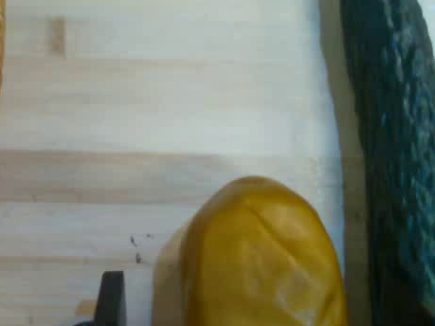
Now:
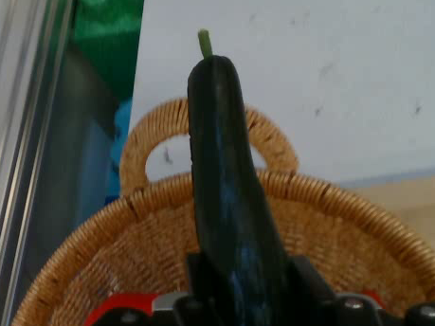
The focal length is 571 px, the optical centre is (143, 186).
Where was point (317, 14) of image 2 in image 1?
out of view
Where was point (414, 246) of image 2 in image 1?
out of view
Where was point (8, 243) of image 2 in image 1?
out of view
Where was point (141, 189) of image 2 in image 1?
out of view
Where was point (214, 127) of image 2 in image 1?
out of view
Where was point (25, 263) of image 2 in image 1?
out of view
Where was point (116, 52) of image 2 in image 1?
out of view
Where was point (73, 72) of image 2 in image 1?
out of view
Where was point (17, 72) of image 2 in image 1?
out of view
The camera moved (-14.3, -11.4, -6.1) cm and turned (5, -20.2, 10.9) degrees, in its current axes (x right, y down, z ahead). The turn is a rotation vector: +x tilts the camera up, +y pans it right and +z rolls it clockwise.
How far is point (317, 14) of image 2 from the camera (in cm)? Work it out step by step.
Match in image 1: out of view, so can't triangulate
Depth by eye ≈ 49.1 cm
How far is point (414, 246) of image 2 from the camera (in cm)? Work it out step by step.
Match in image 1: out of view, so can't triangulate
Depth by eye ≈ 30.0 cm
